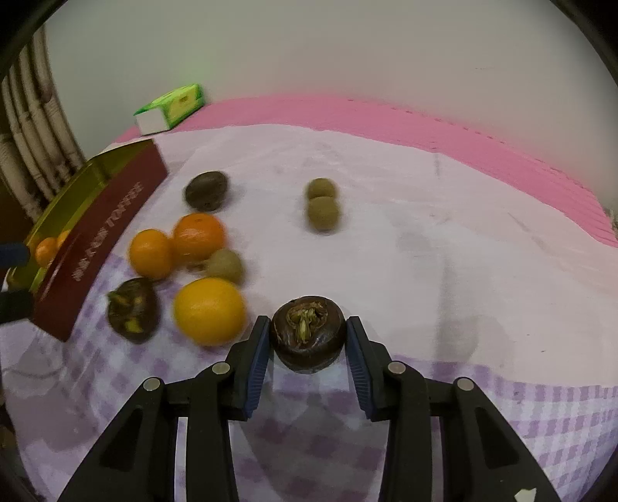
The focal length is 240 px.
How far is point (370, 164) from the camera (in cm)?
22.0
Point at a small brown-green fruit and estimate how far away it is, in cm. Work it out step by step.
Position in the image: (323, 209)
Edges: (323, 196), (323, 231)
Size in pixels = 231 - 196 = 35 px
Real size ≈ 2.4 cm
Depth = focal length × real size / size in pixels = 240 × 2.4 / 35 = 16.5 cm
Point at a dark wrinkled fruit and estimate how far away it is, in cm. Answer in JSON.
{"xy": [308, 328], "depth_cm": 10.5}
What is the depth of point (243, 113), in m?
0.340
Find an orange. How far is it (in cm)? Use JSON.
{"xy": [151, 255], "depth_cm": 13.1}
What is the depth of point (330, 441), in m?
0.093
